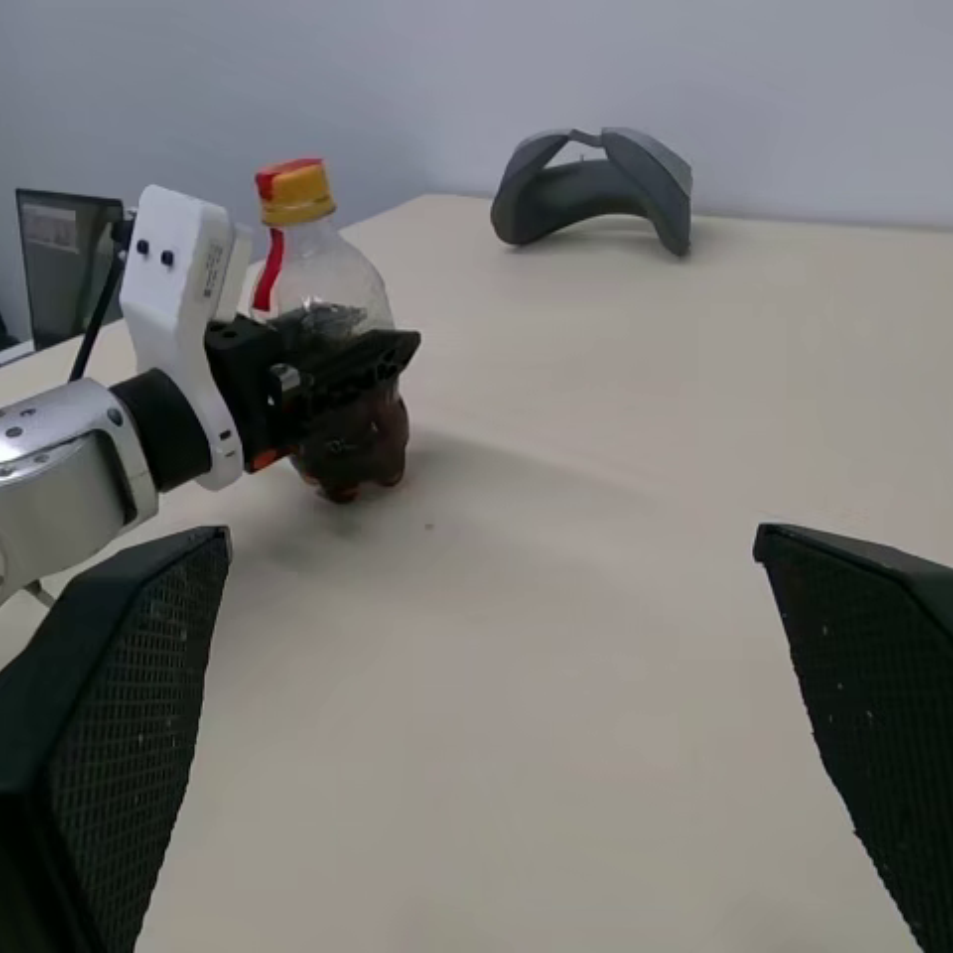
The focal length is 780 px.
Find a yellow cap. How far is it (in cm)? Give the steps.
Pixel: (294, 193)
Edge pixels: (260, 199), (328, 185)
Size in the image = √((328 − 260)² + (199 − 185)²) = 69 px
Real size ≈ 2.9 cm
Distance from the camera = focal length × real size ÷ size in the image = 780 × 2.9 ÷ 69 = 32.8 cm
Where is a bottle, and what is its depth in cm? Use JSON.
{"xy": [316, 282], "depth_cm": 33.9}
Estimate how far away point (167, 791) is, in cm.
7.7
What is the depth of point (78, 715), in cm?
6.1
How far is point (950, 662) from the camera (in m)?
0.066
